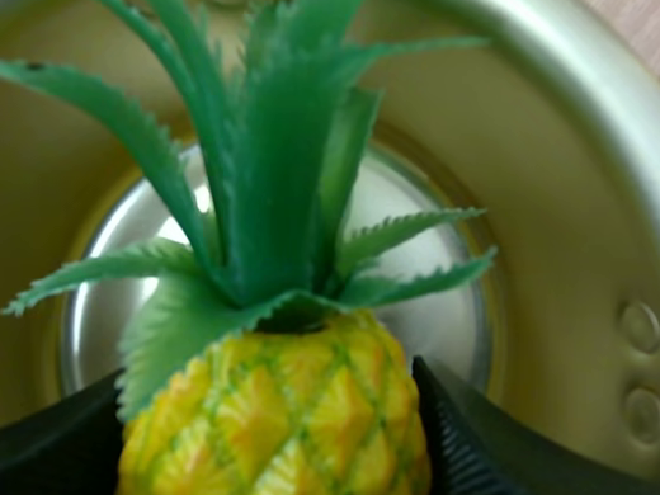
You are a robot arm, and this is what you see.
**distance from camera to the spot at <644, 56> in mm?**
Approximately 144 mm.

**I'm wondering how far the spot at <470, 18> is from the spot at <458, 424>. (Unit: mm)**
Around 66 mm, point to point.

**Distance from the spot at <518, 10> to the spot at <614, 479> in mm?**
67 mm

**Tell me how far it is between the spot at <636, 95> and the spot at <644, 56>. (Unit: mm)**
Looks like 96 mm.

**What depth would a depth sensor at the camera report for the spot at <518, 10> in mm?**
73 mm.

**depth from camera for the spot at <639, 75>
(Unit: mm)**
That's 71 mm.

